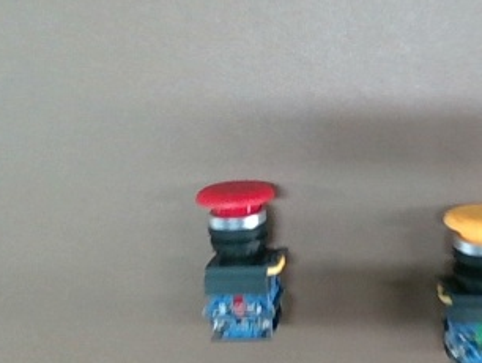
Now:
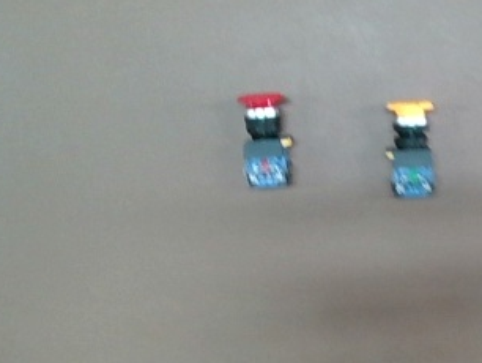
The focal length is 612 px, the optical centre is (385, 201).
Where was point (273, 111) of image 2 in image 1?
[255, 217]
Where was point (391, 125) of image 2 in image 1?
[449, 245]
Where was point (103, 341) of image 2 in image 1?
out of view
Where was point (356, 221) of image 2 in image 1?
out of view
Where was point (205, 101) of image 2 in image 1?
[148, 185]
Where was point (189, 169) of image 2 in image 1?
[121, 289]
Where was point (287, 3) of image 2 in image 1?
[288, 33]
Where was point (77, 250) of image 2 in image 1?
out of view
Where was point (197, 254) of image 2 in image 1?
out of view
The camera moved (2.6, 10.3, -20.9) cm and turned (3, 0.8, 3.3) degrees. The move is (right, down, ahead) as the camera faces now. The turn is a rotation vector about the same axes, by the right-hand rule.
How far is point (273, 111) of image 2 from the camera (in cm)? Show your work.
Same point in image 1: (255, 217)
Lens distortion: small
With the camera's turn undone = (255, 217) rotated by (-3, -0.8, -3.3) degrees = (248, 257)
Disparity in y = 257 − 111 = 146 px
Pixels from centre = 257 − 201 = 56 px
Depth = (focal length × move down − pixels from centre × move ahead) ÷ disparity = (612 × 10.3 − 56 × (-20.9)) ÷ 146 = (6303.6 − (-1170.4)) ÷ 146 = 7474 ÷ 146 = 51.2 cm
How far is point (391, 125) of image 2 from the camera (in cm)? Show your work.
Same point in image 1: (449, 245)
Lens distortion: small
With the camera's turn undone = (449, 245) rotated by (-3, -0.8, -3.3) degrees = (444, 274)
Disparity in y = 274 − 125 = 149 px
Pixels from centre = 274 − 201 = 73 px
Depth = (focal length × move down − pixels from centre × move ahead) ÷ disparity = (612 × 10.3 − 73 × (-20.9)) ÷ 149 = (6303.6 − (-1525.7)) ÷ 149 = 7829.3 ÷ 149 = 52.5 cm
